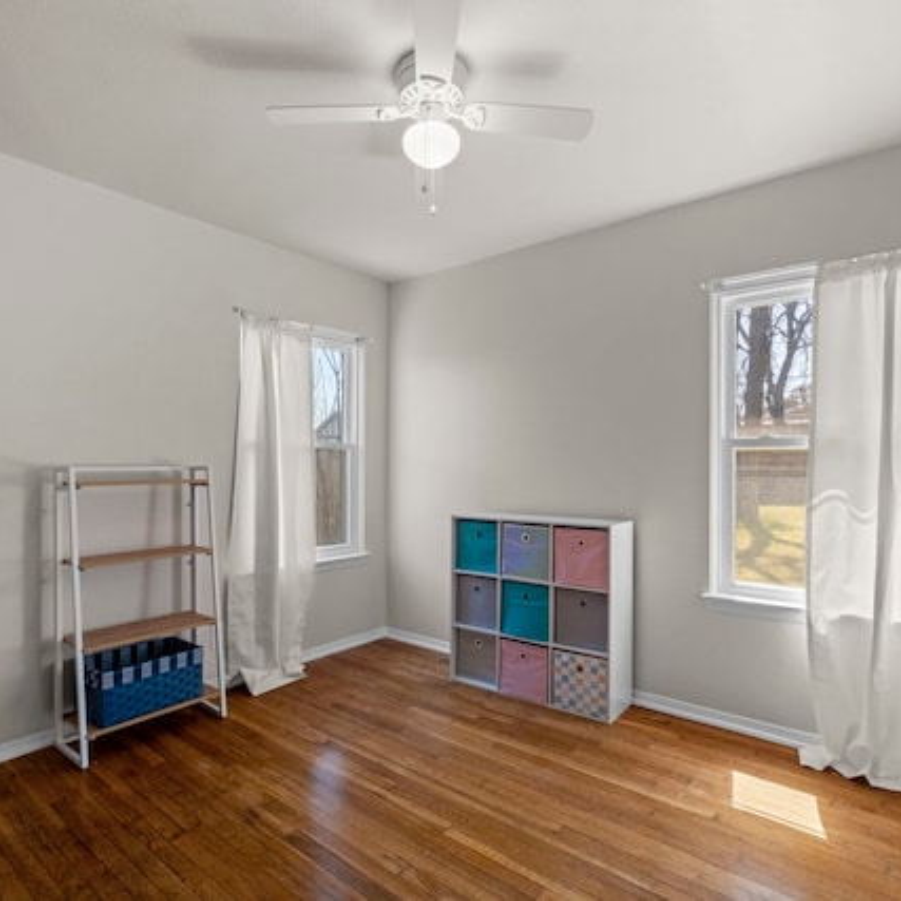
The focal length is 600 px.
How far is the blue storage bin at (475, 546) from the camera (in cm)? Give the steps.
Opposite edges: (475, 519), (475, 572)
True size: about 31.5 cm
Size in pixels = 572 - 519 = 53 px
Depth = focal length * true size / size in pixels = 600 * 31.5 / 53 = 356.6 cm
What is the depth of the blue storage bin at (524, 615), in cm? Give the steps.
Opposite edges: (526, 583), (526, 639)
True size: about 31.8 cm
Size in pixels = 639 - 583 = 56 px
Depth = focal length * true size / size in pixels = 600 * 31.8 / 56 = 340.7 cm
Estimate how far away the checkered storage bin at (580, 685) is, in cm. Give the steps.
Opposite edges: (580, 653), (580, 716)
True size: about 32.3 cm
Size in pixels = 716 - 653 = 63 px
Depth = focal length * true size / size in pixels = 600 * 32.3 / 63 = 307.6 cm
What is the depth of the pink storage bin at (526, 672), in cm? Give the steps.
Opposite edges: (524, 642), (524, 700)
True size: about 31.8 cm
Size in pixels = 700 - 642 = 58 px
Depth = focal length * true size / size in pixels = 600 * 31.8 / 58 = 329.0 cm
